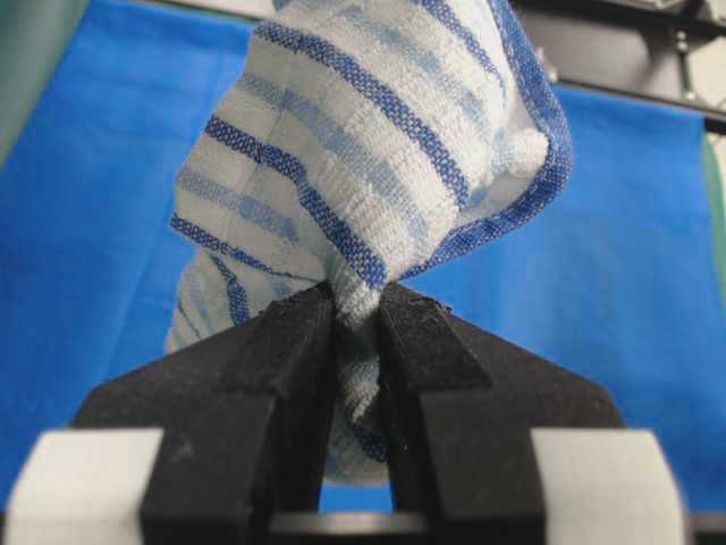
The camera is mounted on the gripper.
In the depth comparison of the point at (x=568, y=252) and the point at (x=683, y=69), the closer one is the point at (x=568, y=252).
Seen from the camera, of the point at (x=138, y=80) and the point at (x=570, y=21) the further one is the point at (x=570, y=21).
The camera sees the point at (x=136, y=49) at a depth of 31 inches.
Straight-line distance, the point at (x=570, y=21) to the point at (x=146, y=100): 22 inches.
Measured from the camera, the closer of the point at (x=146, y=100) and the point at (x=109, y=236) is the point at (x=109, y=236).
Straight-line distance, the point at (x=683, y=69) to the point at (x=109, y=236): 29 inches.
